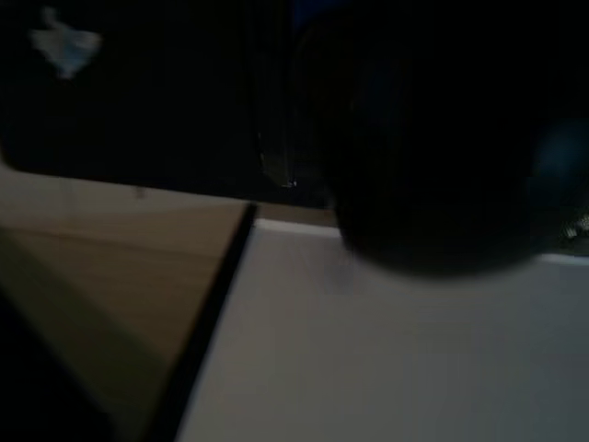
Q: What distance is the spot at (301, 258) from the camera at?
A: 58.7 centimeters
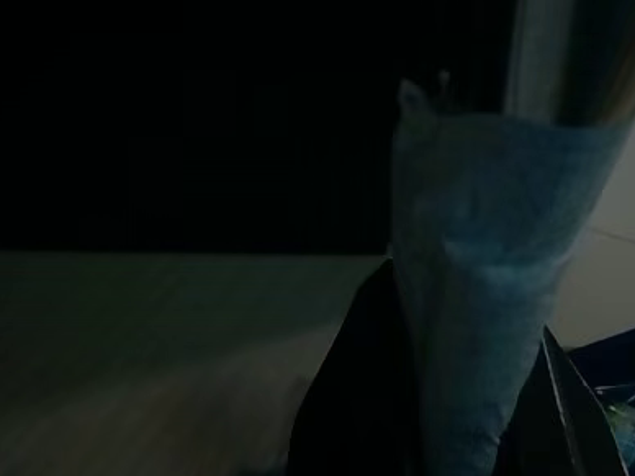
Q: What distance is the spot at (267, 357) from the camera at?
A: 82.5 centimeters
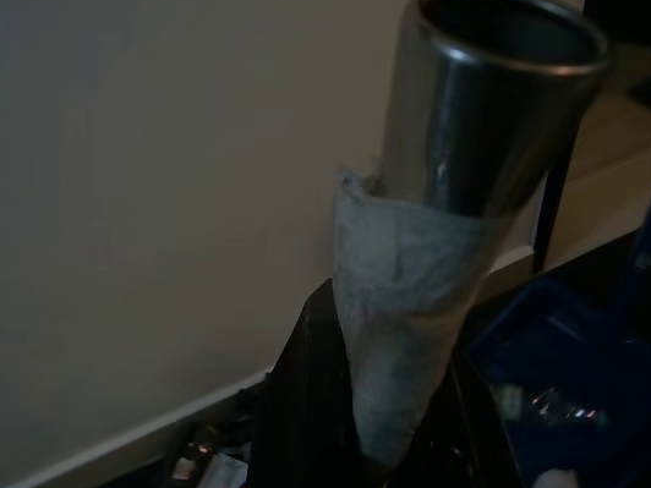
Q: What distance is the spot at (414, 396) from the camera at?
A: 6.1 centimeters
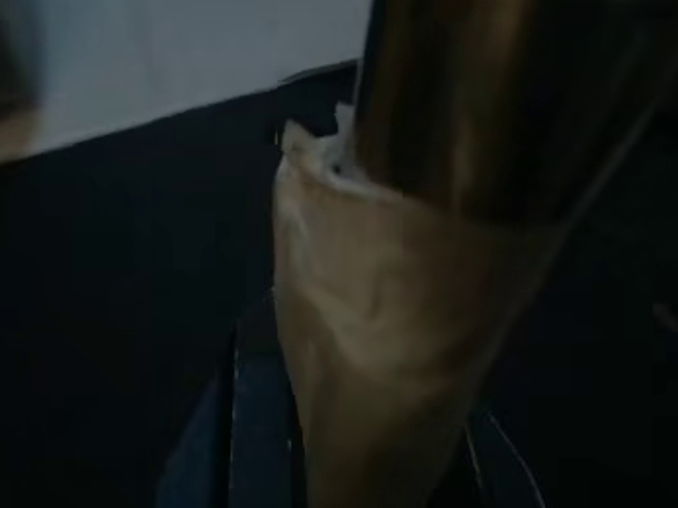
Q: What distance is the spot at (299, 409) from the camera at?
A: 6.8 centimeters
